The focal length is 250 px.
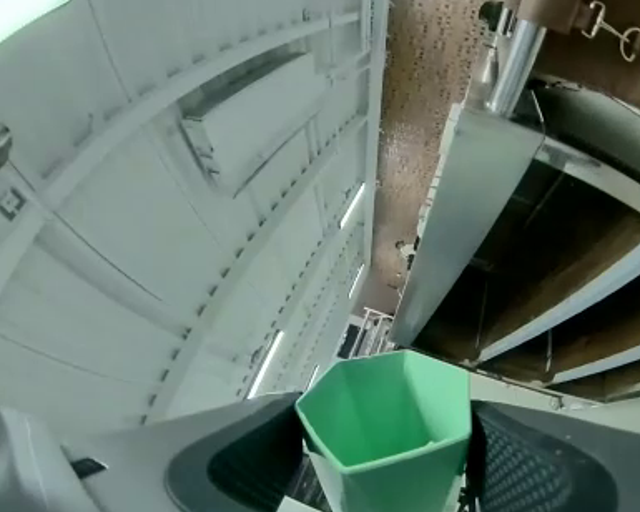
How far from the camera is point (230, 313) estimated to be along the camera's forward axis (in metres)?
3.197

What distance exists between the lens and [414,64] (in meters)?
3.293

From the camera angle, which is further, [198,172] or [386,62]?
[386,62]

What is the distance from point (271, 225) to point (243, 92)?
163.8 centimetres

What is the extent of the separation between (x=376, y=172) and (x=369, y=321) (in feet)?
12.651

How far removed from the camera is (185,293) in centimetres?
238.3

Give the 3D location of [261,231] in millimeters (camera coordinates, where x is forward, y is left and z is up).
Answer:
(3160, 712, 295)

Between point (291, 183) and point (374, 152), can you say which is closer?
point (291, 183)

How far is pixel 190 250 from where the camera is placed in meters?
2.308

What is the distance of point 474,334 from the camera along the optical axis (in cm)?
74.1

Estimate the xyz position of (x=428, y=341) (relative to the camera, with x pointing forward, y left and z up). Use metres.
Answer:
(0.758, -0.354, -0.289)

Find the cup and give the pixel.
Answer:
(384,452)

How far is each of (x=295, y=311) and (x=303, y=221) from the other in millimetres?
1609

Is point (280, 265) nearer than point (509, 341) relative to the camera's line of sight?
No

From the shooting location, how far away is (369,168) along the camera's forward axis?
536.1 cm

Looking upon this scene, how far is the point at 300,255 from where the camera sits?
452.2 cm

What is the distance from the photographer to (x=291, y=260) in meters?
4.305

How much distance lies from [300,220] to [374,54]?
2956mm
